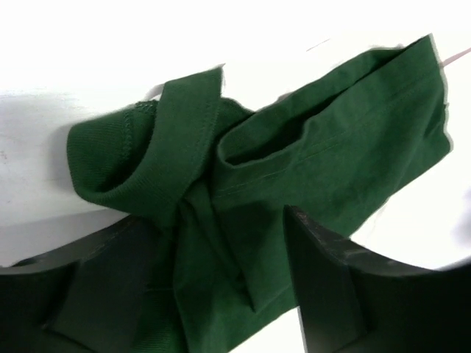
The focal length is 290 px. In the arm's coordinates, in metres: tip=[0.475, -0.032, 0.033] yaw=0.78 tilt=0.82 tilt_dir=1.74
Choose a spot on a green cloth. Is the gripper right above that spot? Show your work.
Green cloth: at (196, 163)
Where the gripper would land: (219, 211)
Offset right in the image ~ -0.019 m
Offset up in the image ~ 0.030 m
Image right, in the arm's axes = (cos(yaw), sin(yaw)) = (cos(0.78), sin(0.78)) = (0.711, 0.703)
Image up, in the arm's axes = (-sin(yaw), cos(yaw)) = (-0.703, 0.711)
Move = offset right * image right + offset up * image up = -0.019 * (0.711, 0.703) + 0.030 * (-0.703, 0.711) = (-0.035, 0.008) m
New position = tip + move = (0.475, -0.032) + (-0.035, 0.008) = (0.440, -0.024) m
Distance to move = sqrt((-0.035)**2 + 0.008**2) = 0.036 m
Lined up (within 0.02 m)? 0.036 >= 0.02, so no
